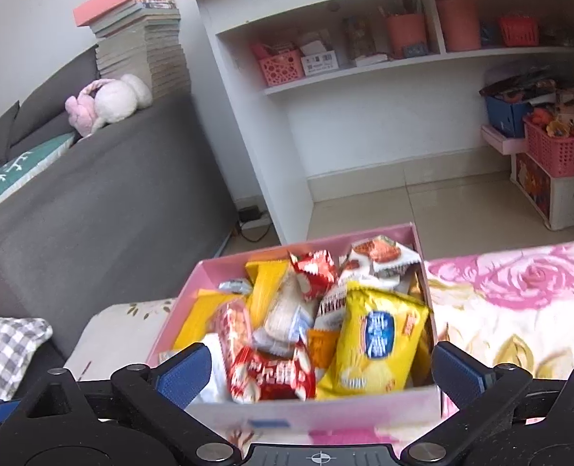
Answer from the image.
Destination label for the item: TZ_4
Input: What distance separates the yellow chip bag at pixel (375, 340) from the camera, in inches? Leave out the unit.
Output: 8.8
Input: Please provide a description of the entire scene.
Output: An open box filled with colourful packets rests on a floral-patterned cloth in front of a black gripper. A dark grey piece of upholstered furniture stands on the left, with a stack of books or papers and a soft toy at its top. Behind the box, a white shelving unit holds baskets and containers above a tiled floor.
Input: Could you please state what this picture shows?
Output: The picture shows a gripper positioned before an open box of assorted packaged items on a floral cloth in a furnished room.
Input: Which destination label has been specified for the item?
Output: TZ_4
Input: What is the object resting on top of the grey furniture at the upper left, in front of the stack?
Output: It is a pink and white plush toy.
